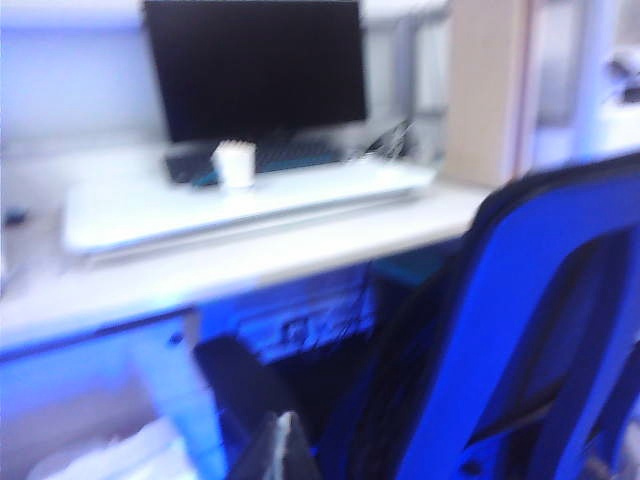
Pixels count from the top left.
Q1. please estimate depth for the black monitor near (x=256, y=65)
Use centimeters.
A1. That's 104.7 cm.

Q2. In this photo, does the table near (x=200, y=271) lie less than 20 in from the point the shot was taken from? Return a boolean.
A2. false

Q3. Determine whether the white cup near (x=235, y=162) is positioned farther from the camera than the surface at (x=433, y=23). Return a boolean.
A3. false

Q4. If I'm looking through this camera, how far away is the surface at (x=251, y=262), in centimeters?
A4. Close to 71.0 cm.

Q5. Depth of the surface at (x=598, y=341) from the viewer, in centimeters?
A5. 33.4 cm, roughly.

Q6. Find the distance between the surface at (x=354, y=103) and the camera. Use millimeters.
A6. 1162 mm from the camera.

